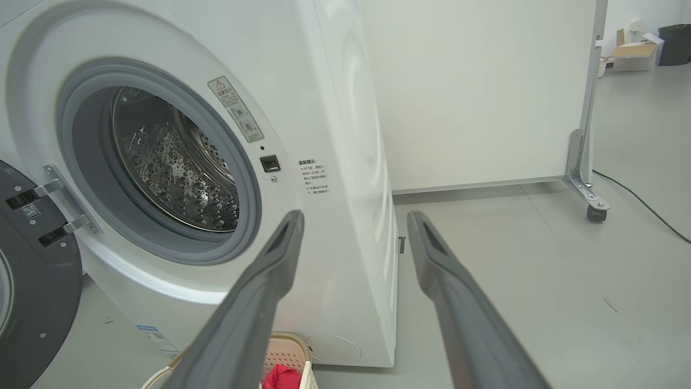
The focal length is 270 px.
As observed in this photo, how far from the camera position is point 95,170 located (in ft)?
1.29

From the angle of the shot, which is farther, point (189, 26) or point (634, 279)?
point (634, 279)

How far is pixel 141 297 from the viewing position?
1.593 ft

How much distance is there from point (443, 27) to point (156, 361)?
1082mm

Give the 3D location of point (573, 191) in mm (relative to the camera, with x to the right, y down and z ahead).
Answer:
(732, -13, 826)

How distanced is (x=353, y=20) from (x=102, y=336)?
102.5 cm

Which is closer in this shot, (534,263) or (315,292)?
(315,292)

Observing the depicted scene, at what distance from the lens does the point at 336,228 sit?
0.33 m

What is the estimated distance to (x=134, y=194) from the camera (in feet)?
1.45

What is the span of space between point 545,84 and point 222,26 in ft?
2.62

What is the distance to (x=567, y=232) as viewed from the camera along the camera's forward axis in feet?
2.26

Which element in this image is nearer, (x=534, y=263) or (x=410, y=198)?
(x=534, y=263)

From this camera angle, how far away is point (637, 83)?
1566 millimetres

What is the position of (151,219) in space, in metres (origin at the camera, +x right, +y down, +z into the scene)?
(-0.337, 0.043, 0.464)

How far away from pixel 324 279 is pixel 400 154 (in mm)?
592

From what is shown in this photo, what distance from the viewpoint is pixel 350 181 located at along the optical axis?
308 mm

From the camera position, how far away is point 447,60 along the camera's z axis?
70.0cm
